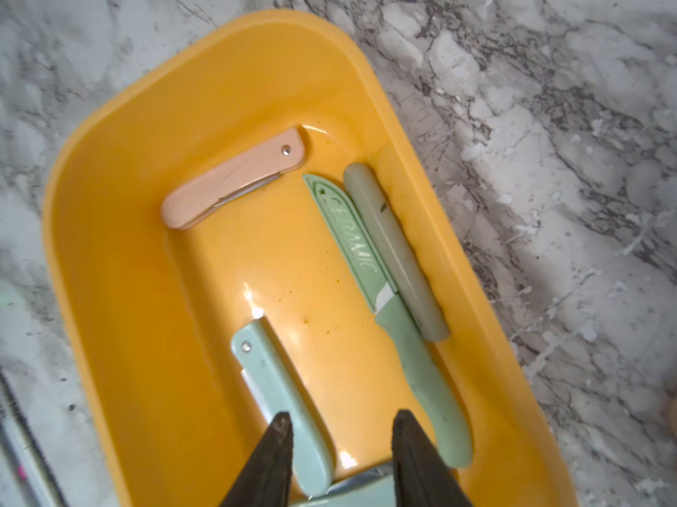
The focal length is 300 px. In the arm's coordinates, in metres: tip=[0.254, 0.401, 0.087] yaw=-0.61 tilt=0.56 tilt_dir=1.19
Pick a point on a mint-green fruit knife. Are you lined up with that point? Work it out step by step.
Mint-green fruit knife: pixel (369, 271)
Spot straight below the gripper: (355, 368)
Gap right in the image ≈ 0.009 m
Gap up in the image ≈ 0.052 m
Image right, in the arm's axes = (cos(yaw), sin(yaw)) = (cos(-0.61), sin(-0.61)) = (0.820, -0.573)
Image up, in the arm's axes = (-sin(yaw), cos(yaw)) = (0.573, 0.820)
Move = gap right × image right + gap up × image up = 0.009 × (0.820, -0.573) + 0.052 × (0.573, 0.820) = (0.037, 0.037) m
Target = tip + move = (0.254, 0.401) + (0.037, 0.037) = (0.291, 0.438) m
Distance to move = √(0.037² + 0.037²) = 0.052 m
Lined up (within 0.02 m)? 0.052 ≥ 0.02, so no
